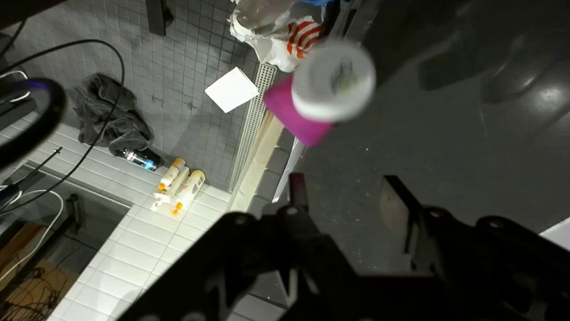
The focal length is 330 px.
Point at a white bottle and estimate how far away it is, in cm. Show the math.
Position in the image: (193, 184)
Edge pixels: (174, 214), (200, 170)
Apparent size = √((200 − 174)² + (214 − 170)²) = 51 px
Actual size ≈ 29.8 cm
Depth = focal length × actual size / apparent size = 330 × 29.8 / 51 = 192.8 cm
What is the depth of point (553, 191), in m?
0.248
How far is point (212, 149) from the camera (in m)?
1.796
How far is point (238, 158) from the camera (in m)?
1.783
